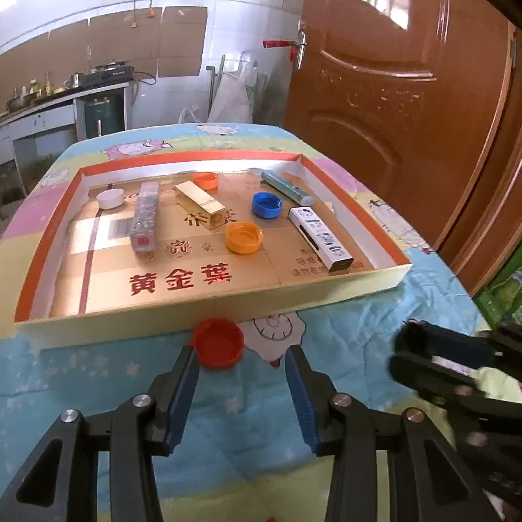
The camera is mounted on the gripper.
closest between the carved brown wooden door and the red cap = red cap
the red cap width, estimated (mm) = 31
